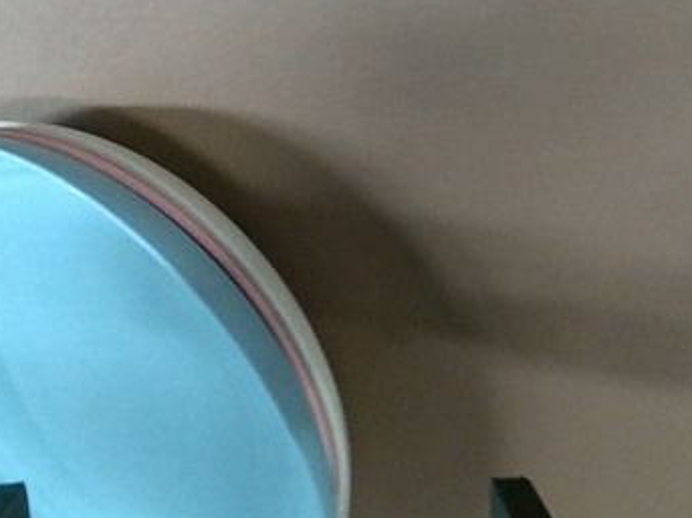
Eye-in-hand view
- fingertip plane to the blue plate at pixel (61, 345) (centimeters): 11
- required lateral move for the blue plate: left
